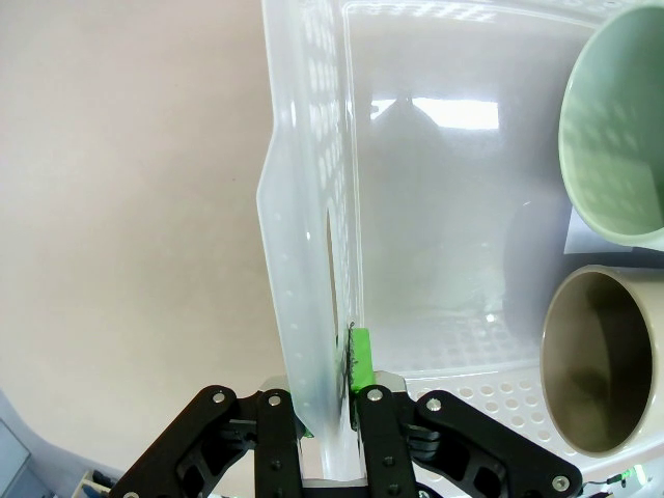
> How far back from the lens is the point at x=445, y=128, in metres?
~0.167 m
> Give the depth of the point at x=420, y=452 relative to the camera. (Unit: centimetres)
~9.8 cm
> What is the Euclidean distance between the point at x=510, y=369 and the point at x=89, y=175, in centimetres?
~28.8 cm
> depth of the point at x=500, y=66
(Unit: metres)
~0.154 m
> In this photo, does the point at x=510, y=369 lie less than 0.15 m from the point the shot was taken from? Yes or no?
No
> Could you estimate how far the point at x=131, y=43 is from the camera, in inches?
~5.7 in
